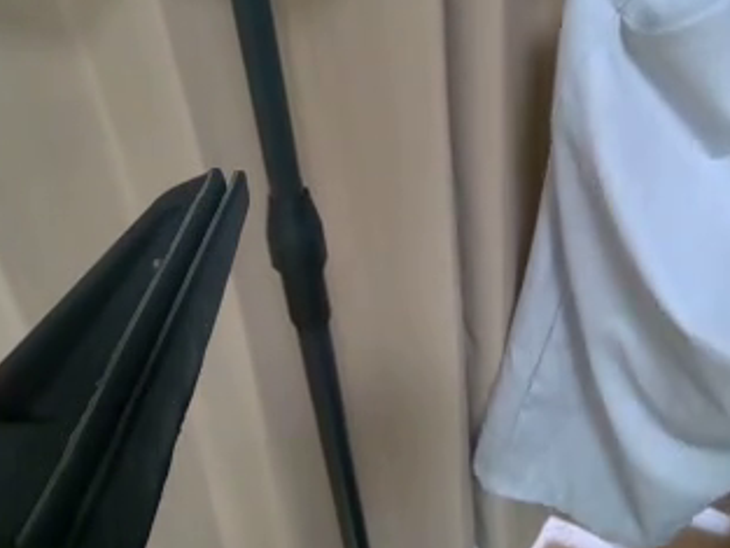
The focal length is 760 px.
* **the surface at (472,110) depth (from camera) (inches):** 24.7
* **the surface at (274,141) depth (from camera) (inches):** 16.7
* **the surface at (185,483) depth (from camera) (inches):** 37.7
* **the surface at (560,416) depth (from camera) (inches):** 26.8
